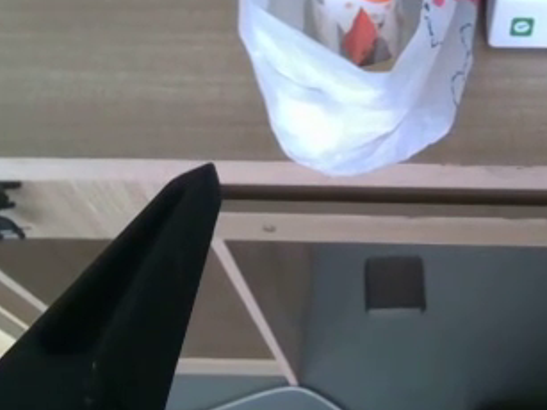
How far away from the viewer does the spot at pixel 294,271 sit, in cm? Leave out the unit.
96.5
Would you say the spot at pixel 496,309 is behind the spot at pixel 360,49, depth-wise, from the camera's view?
Yep.
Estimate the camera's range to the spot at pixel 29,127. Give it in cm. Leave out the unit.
48.5
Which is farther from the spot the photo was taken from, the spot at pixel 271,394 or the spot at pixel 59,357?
spot at pixel 271,394
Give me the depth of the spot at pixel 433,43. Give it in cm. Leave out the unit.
33.0
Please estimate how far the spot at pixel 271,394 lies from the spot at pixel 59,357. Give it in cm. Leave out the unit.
101.4
